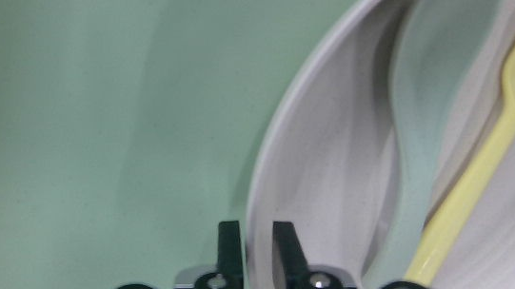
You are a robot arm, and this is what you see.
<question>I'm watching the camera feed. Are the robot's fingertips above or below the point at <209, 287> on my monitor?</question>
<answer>above</answer>
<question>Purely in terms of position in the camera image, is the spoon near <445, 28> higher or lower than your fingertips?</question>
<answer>higher</answer>
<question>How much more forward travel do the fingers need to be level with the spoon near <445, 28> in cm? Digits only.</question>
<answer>2.5</answer>
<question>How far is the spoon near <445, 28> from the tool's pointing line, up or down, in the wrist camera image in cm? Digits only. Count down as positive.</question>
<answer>-7.9</answer>
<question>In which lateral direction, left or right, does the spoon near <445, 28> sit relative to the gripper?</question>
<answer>right</answer>
